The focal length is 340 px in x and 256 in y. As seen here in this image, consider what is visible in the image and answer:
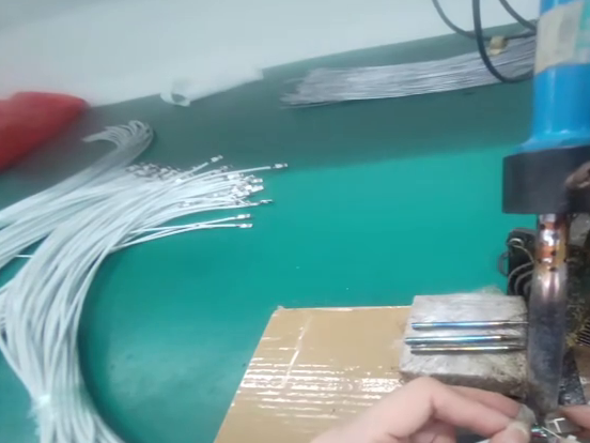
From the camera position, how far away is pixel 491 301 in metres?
0.182

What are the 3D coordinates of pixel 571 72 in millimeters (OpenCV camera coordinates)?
(66, -49, 80)

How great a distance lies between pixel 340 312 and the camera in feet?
0.965

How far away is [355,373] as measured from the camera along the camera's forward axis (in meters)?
0.234

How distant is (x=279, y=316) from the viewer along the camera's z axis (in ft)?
1.060

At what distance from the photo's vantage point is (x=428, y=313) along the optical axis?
194mm

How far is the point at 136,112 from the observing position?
1.099 m

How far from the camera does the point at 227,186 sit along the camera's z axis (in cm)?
58.5

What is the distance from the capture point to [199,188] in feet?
1.973

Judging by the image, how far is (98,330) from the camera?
1.393 ft
